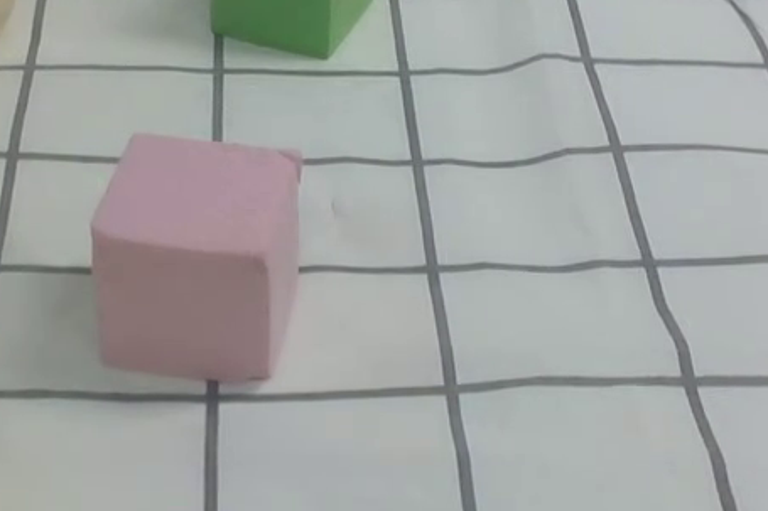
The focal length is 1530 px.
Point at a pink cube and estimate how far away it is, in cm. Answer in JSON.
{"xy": [200, 206], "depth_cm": 29.6}
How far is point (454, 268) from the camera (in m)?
0.337
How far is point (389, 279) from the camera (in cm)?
33.4
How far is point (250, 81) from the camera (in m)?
0.391
